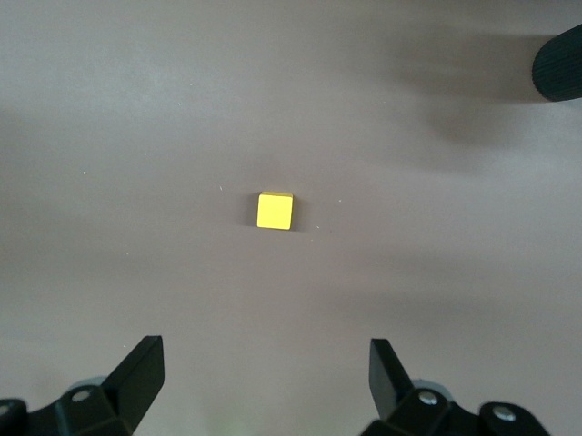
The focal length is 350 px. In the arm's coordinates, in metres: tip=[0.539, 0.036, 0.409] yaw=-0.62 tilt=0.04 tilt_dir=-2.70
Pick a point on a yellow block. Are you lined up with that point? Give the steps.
Yellow block: at (274, 211)
Going straight down, the gripper lands at: (288, 222)
Error right in the image ~ -0.021 m
Error up in the image ~ 0.017 m
Image right, in the arm's axes = (cos(yaw), sin(yaw)) = (cos(-0.62), sin(-0.62)) = (0.814, -0.581)
Image up, in the arm's axes = (-sin(yaw), cos(yaw)) = (0.581, 0.814)
Move = error right * image right + error up * image up = -0.021 * (0.814, -0.581) + 0.017 * (0.581, 0.814) = (-0.007, 0.026) m
New position = tip + move = (0.539, 0.036) + (-0.007, 0.026) = (0.532, 0.062) m
Length of the move = sqrt((-0.007)**2 + 0.026**2) = 0.027 m
Lined up (within 0.02 m)? 0.027 >= 0.02, so no
